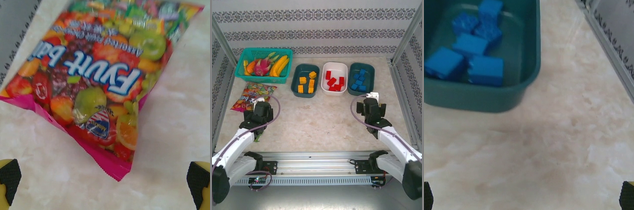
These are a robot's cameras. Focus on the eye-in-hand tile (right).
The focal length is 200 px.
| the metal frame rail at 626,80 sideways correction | right: 191 mm |
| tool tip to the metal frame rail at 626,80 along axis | 295 mm |
